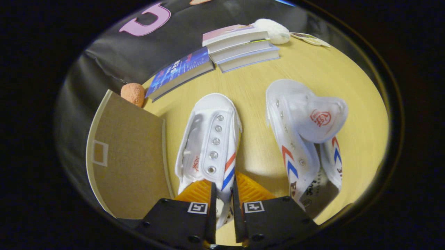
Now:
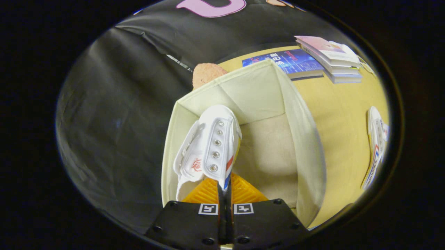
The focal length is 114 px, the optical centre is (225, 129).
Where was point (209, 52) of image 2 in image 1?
[143, 69]
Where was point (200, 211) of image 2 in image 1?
on the gripper
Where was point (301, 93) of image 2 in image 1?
[183, 98]
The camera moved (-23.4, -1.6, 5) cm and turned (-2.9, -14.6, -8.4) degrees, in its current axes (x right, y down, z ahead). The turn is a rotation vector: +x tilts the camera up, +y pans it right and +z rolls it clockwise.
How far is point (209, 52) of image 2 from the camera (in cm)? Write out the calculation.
Match in image 1: (143, 69)
Lens distortion: too large to triangulate
Depth ≈ 54.0 cm
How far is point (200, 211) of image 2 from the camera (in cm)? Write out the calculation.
Match in image 1: it moves with the camera, so can't triangulate
Depth ≈ 5.7 cm
